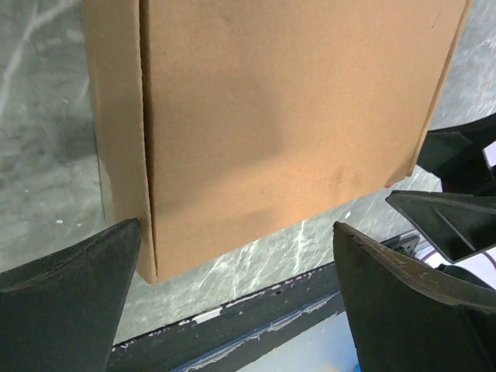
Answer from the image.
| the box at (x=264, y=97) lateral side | right |
